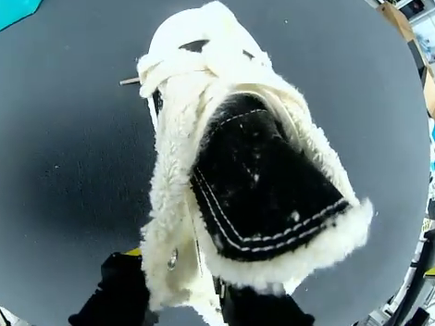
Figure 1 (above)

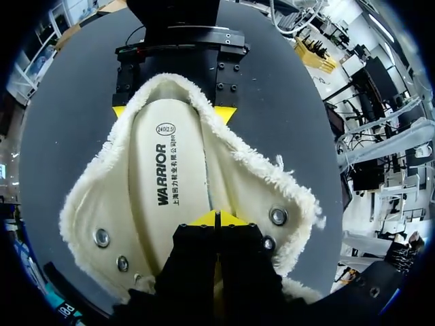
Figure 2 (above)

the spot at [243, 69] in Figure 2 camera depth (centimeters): 17.7
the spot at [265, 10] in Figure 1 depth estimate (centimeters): 16.8
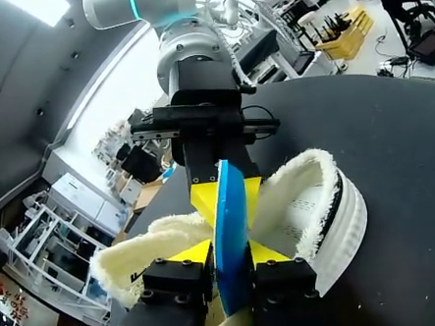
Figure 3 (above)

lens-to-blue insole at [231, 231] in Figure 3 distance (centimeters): 9.0
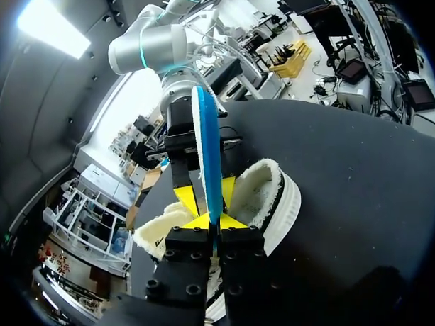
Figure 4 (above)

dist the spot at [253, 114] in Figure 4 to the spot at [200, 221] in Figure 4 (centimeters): 30.0
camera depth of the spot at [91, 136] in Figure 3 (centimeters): 420.6
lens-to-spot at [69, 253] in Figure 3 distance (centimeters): 238.7
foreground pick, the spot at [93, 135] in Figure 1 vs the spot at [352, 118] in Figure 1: spot at [93, 135] in Figure 1
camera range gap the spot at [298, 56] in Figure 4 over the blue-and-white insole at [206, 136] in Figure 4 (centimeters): 148.1
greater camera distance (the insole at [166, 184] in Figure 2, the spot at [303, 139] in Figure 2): spot at [303, 139] in Figure 2
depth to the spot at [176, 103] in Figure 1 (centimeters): 7.2
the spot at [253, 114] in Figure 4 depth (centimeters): 33.5
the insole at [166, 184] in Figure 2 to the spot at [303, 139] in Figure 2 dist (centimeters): 18.0
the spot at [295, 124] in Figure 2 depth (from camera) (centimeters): 17.7
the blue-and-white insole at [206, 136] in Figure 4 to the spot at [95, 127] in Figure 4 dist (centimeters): 524.8
